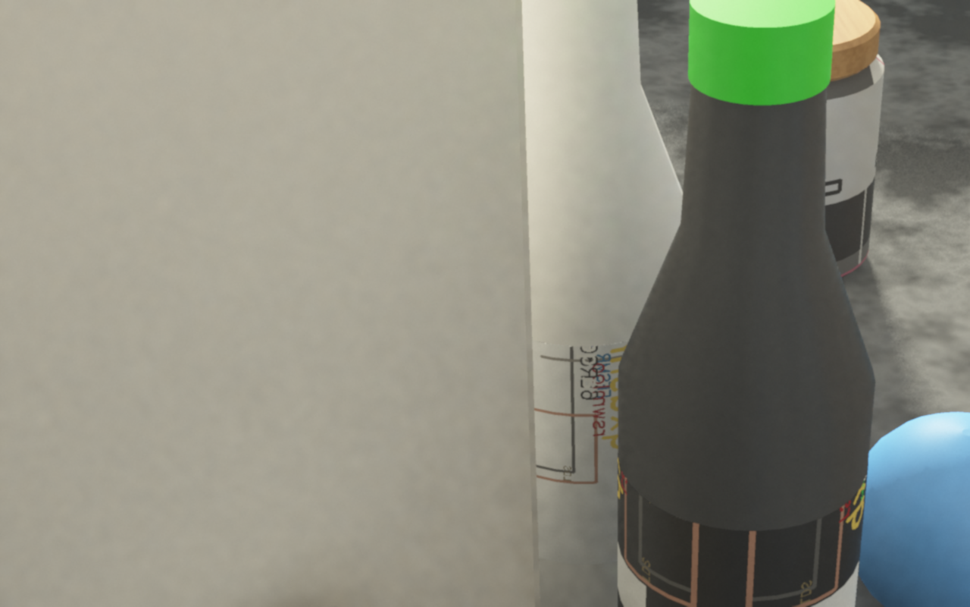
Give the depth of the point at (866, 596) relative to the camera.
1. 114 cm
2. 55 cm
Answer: 2
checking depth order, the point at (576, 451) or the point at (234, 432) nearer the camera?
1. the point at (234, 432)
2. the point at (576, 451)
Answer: 1
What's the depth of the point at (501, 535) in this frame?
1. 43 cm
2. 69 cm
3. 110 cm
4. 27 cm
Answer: 1
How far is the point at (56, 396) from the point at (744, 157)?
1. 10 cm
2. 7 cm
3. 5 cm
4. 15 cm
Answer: 4
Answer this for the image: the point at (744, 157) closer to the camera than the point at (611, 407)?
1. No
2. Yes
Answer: 2
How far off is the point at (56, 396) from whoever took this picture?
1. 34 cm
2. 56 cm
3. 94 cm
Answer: 1
